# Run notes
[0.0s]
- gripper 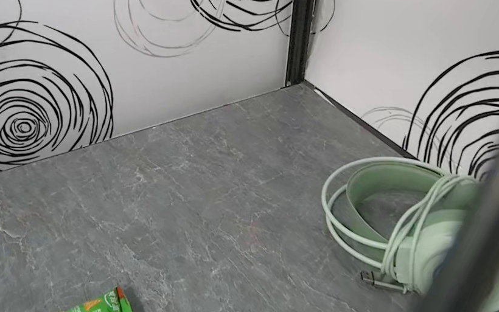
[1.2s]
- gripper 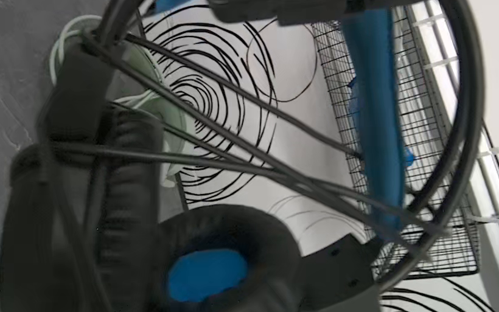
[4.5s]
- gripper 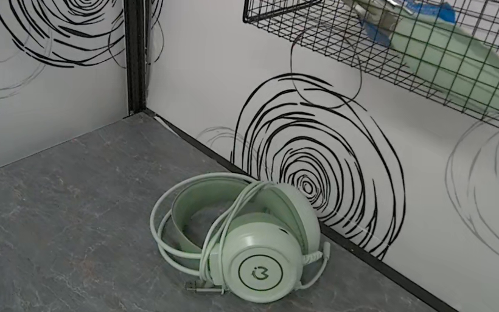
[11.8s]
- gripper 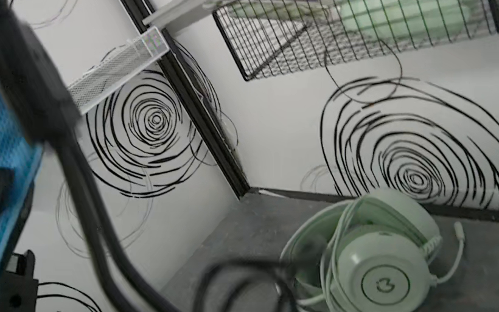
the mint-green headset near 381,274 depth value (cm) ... 48.1
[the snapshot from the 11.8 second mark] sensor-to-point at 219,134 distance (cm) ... 95.3
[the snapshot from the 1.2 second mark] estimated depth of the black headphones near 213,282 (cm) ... 20.5
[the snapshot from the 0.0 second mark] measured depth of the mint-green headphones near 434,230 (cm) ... 43.0
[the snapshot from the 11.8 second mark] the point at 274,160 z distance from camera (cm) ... 89.7
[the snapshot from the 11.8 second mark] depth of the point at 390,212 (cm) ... 51.7
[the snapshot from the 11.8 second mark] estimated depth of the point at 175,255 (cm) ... 90.0
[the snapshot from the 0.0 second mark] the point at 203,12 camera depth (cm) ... 71.1
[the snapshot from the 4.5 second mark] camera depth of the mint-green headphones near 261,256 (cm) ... 47.6
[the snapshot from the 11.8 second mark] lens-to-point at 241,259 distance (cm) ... 75.5
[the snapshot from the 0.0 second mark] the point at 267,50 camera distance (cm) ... 83.1
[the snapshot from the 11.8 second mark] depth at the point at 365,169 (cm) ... 73.1
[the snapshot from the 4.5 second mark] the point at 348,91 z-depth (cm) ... 59.2
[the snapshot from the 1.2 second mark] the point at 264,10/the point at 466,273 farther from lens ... point at 466,273
